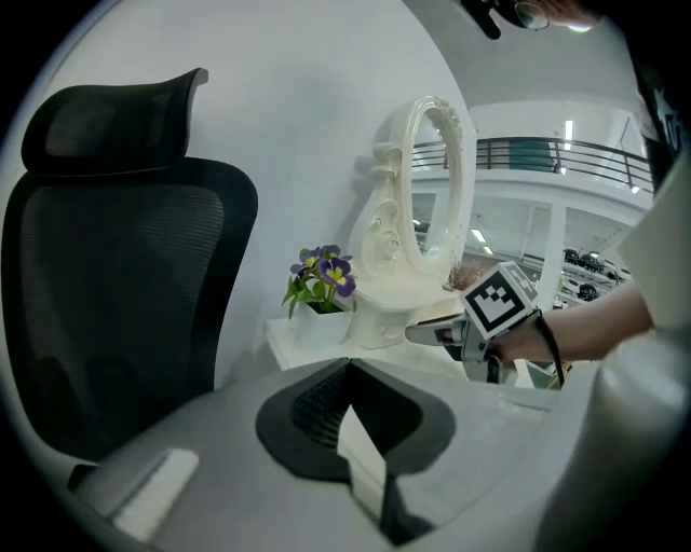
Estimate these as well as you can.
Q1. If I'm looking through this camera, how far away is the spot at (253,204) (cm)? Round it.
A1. 18 centimetres

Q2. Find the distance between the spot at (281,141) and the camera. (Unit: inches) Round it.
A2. 10 inches

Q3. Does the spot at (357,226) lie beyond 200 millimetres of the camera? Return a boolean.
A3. True

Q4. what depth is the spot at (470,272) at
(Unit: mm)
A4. 747 millimetres

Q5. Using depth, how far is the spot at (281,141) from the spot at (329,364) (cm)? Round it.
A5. 38 centimetres

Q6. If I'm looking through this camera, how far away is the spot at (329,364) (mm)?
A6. 94 millimetres

